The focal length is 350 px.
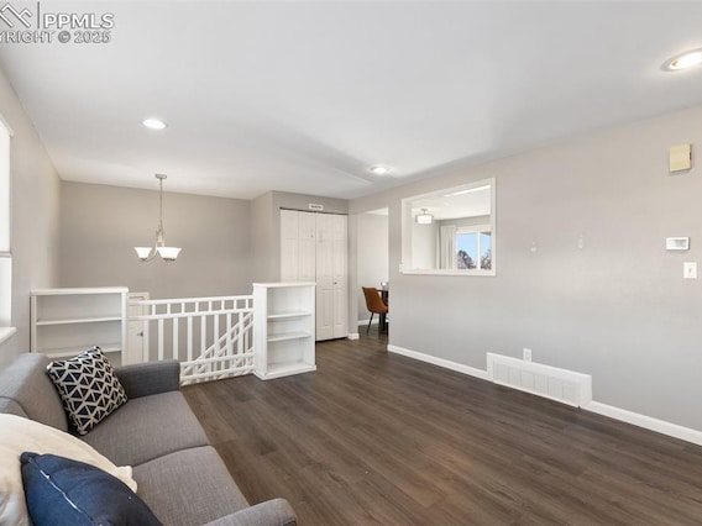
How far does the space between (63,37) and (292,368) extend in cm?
344

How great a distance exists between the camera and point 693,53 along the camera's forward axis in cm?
189

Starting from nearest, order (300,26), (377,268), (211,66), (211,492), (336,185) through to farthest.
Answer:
(211,492) → (300,26) → (211,66) → (336,185) → (377,268)

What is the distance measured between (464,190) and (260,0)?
3245 mm

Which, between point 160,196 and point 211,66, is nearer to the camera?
point 211,66

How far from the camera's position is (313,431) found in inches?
106

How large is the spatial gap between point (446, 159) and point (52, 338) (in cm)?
423

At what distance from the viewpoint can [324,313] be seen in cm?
587

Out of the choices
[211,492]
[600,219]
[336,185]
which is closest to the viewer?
[211,492]

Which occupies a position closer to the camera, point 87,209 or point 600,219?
point 600,219

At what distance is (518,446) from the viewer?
2.45 metres

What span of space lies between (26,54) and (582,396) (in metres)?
4.63

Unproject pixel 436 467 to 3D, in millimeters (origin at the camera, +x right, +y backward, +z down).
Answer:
(546, -2199, 1296)

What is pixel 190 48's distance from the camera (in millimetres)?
1874

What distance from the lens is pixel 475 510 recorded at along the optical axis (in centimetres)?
182

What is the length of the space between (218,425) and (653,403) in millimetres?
3412

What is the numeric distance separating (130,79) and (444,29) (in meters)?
1.89

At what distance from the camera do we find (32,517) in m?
0.79

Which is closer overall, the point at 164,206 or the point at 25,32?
the point at 25,32

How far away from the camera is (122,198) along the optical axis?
5.28 metres

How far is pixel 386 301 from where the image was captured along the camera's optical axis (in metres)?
7.10

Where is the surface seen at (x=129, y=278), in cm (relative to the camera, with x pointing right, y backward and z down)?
(-337, -533, 24)

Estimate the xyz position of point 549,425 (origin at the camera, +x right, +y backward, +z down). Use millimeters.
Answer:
(1585, -2761, 1298)
